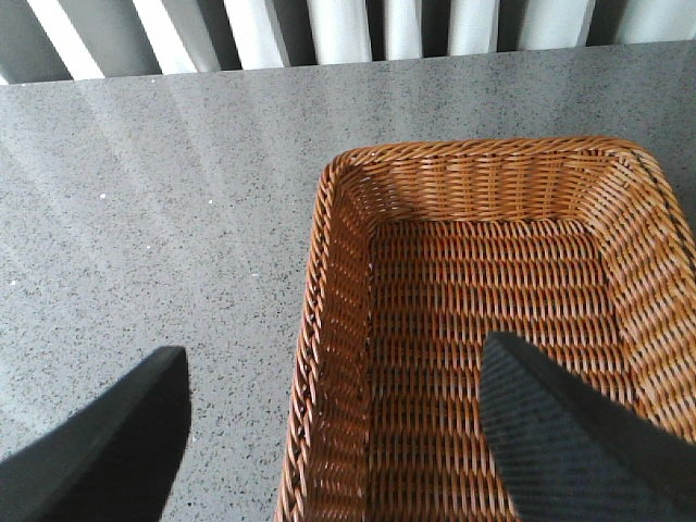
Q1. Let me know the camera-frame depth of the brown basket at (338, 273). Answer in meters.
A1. About 0.378 m.

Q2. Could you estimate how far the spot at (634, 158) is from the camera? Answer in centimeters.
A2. About 38.4 cm.

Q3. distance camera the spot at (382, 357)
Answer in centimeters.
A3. About 37.1 cm.

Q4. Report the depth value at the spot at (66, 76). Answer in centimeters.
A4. About 65.9 cm.

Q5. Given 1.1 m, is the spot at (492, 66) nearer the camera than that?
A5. Yes.

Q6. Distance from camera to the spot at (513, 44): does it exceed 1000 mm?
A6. No.

